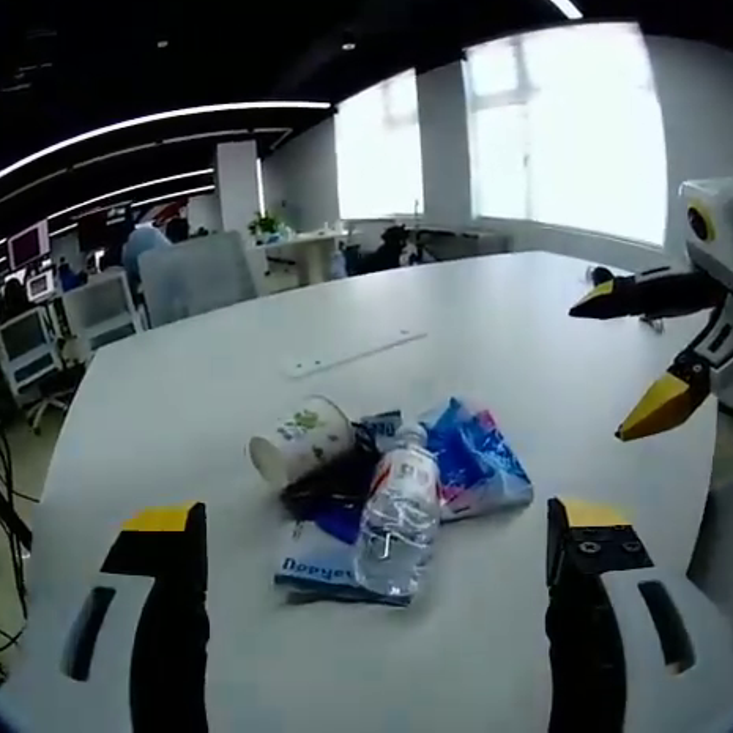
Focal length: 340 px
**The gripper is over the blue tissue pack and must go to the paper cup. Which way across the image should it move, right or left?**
left

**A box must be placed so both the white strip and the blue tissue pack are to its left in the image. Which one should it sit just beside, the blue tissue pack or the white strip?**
the blue tissue pack

